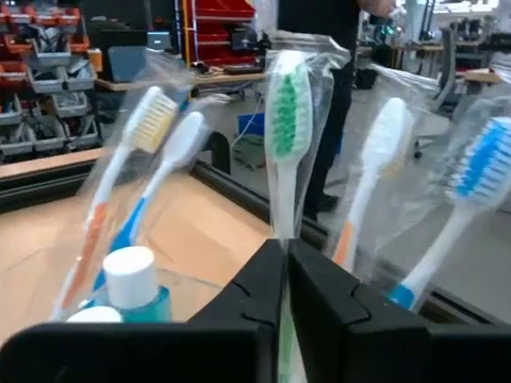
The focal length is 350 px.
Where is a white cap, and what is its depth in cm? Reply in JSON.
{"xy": [128, 262], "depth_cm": 15.6}
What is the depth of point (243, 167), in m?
3.020
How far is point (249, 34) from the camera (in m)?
3.026
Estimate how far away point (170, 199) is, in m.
0.442
